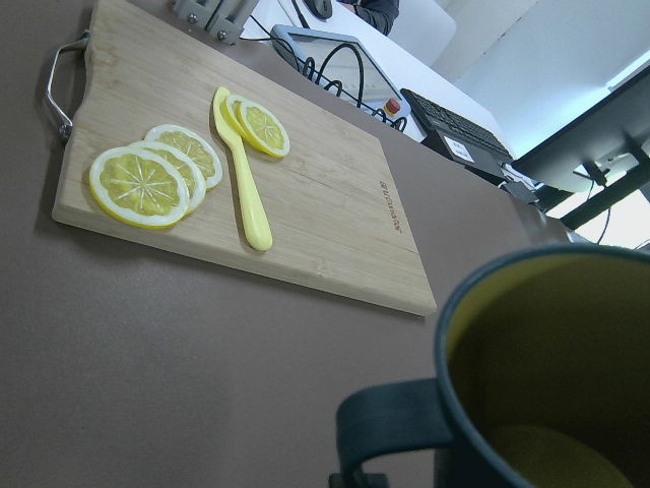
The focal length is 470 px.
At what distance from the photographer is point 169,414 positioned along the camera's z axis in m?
0.246

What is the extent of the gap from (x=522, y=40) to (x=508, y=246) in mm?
1821

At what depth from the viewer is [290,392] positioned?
0.304m

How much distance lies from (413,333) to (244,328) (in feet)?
0.595

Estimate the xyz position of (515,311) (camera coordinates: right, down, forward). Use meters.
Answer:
(0.058, 0.020, 0.144)

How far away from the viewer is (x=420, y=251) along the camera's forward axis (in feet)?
1.716

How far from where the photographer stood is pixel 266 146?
0.392m

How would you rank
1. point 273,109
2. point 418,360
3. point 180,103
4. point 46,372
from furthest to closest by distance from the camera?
point 273,109, point 418,360, point 180,103, point 46,372

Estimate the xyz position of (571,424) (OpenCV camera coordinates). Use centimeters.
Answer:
(8.7, 6.3, 16.8)

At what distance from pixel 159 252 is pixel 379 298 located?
0.191 meters

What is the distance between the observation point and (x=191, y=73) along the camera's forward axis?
400 millimetres

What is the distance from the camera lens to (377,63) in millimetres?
1119

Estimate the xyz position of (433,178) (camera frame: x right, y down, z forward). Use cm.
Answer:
(15.2, -9.7, 66.9)

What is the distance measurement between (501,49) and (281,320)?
222.3 centimetres

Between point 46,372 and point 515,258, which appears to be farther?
point 46,372

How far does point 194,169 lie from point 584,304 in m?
0.256

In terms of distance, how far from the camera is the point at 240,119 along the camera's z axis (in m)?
0.388

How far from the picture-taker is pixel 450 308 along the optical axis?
12.4cm

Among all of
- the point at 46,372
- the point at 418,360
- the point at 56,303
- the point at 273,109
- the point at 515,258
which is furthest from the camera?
the point at 273,109

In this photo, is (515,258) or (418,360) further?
(418,360)

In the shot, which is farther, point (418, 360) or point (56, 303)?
point (418, 360)

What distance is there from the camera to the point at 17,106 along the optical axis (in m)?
0.291

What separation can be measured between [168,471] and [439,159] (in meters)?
0.612
